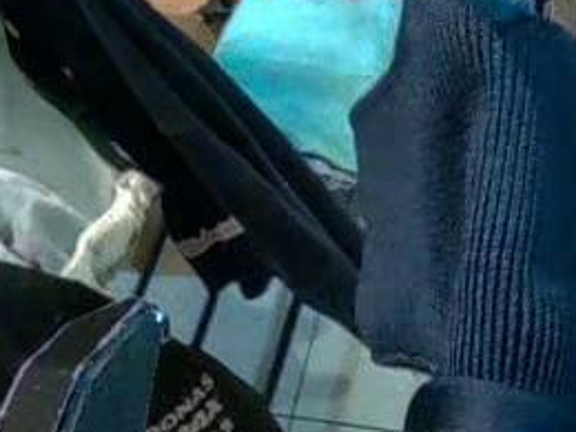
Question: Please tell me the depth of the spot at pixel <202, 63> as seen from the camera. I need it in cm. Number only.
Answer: 55

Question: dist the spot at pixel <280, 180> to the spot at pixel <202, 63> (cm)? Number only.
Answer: 10

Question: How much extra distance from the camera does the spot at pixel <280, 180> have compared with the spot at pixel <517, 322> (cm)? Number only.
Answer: 48

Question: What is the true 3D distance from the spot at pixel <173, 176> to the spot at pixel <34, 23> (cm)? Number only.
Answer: 13

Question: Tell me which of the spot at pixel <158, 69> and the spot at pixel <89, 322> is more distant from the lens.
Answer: spot at pixel <158, 69>

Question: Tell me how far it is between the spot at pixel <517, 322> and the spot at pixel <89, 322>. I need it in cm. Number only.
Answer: 5

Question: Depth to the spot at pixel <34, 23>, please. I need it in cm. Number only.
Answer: 53

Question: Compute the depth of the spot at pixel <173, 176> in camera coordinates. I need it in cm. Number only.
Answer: 60

